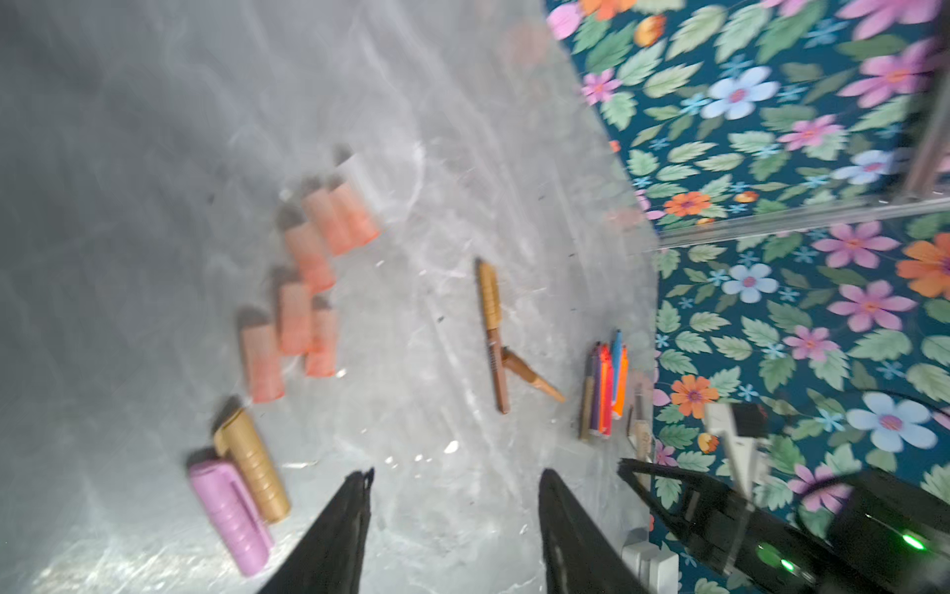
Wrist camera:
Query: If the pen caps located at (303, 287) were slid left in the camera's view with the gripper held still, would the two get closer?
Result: no
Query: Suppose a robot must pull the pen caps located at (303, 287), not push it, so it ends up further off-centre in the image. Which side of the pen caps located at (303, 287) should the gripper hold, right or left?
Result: left
